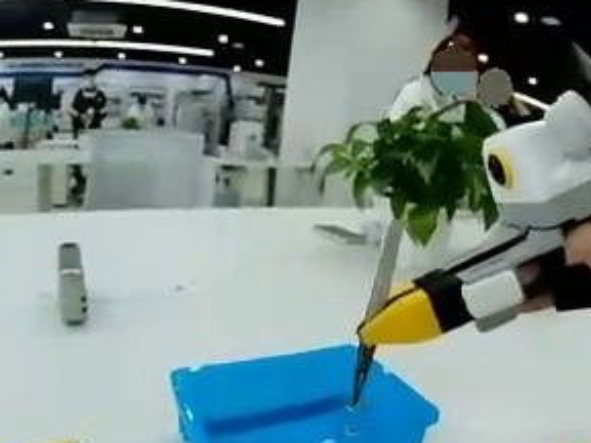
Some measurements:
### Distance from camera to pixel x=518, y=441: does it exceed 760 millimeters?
No

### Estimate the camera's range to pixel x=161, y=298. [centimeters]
Pixel x=161, y=298 has a depth from the camera of 56.3 centimeters.

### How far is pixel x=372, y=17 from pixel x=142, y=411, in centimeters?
Taking depth into account, pixel x=372, y=17 and pixel x=142, y=411 are 336.1 centimeters apart.

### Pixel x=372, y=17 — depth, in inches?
The distance from the camera to pixel x=372, y=17 is 121.8 inches.

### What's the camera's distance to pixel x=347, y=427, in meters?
Pixel x=347, y=427 lies at roughly 0.327 meters from the camera.

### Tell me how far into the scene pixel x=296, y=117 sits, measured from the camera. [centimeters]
Pixel x=296, y=117 appears at a camera distance of 370.3 centimeters.

